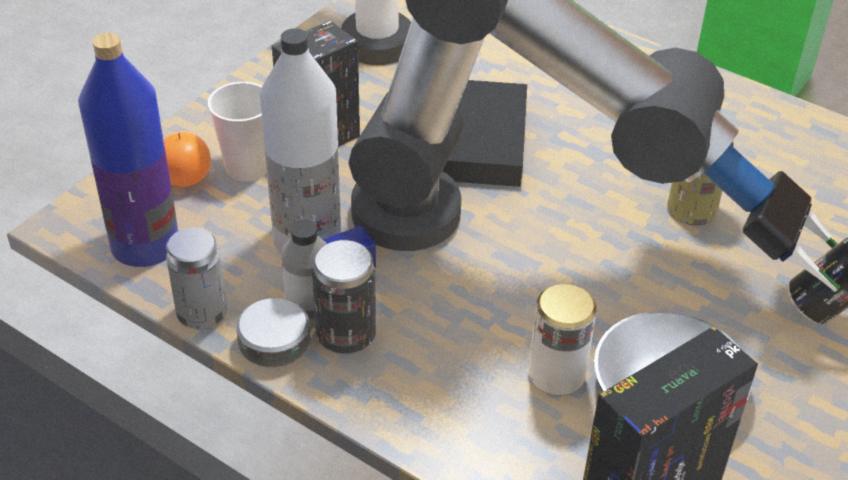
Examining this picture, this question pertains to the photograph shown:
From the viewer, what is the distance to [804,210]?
4.761ft

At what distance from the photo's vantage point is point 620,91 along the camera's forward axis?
4.537 ft

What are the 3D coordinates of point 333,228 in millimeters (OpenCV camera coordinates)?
(-113, -14, 1554)

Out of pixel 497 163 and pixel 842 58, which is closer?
pixel 497 163

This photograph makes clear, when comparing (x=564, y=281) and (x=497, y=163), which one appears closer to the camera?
(x=564, y=281)

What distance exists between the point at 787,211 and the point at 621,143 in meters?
0.208

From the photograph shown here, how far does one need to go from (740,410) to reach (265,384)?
531mm

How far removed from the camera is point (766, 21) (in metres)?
2.757

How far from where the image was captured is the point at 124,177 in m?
1.452

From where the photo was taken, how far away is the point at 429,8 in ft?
4.357

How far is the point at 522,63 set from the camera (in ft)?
6.176

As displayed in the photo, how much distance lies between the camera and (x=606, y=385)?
1.400 metres

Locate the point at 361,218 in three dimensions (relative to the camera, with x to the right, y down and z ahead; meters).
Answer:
(-0.080, -0.027, 1.580)

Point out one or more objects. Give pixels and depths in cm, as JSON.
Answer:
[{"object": "can", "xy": [561, 339], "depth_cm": 134.7}, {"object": "bottle", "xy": [127, 156], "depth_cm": 143.2}]

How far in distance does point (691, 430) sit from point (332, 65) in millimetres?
712

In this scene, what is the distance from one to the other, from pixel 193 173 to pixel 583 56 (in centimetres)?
56.1

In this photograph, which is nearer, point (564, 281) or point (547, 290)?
point (547, 290)

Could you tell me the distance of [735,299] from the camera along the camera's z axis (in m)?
1.533
